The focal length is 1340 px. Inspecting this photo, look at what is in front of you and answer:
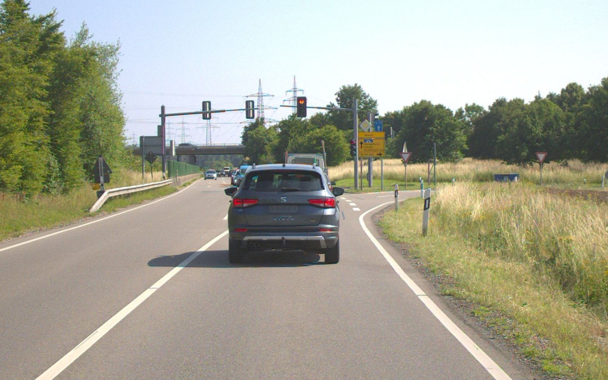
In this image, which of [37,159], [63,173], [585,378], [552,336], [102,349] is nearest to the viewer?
[585,378]

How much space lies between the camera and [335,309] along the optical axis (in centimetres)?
1463

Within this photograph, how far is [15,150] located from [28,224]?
1188 centimetres

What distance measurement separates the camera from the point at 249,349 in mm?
11335

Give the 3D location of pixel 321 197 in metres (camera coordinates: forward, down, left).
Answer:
(20.69, 0.11, -0.27)

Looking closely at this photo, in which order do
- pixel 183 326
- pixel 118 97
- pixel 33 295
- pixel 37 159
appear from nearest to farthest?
pixel 183 326 < pixel 33 295 < pixel 37 159 < pixel 118 97

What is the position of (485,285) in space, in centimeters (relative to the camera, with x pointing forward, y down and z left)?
(1731, 122, -234)

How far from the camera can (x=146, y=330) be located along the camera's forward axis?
12.7 metres

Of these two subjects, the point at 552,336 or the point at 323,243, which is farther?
the point at 323,243

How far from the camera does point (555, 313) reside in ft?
46.1

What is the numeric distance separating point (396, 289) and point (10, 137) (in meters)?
29.6

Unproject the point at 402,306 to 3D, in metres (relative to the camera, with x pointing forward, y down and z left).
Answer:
(15.10, 1.29, -1.11)

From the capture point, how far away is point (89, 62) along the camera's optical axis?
56.6m

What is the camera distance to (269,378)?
32.3ft

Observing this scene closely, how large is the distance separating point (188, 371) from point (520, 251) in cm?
1494

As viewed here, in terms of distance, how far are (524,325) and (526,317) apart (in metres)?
0.66

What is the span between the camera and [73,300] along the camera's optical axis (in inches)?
602

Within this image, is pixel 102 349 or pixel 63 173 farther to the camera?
pixel 63 173

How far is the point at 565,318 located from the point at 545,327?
3.65ft

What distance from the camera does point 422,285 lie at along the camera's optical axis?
58.1 feet

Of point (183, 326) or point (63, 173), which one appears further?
point (63, 173)

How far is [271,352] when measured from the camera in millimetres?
11245

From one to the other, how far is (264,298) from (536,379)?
20.5 ft
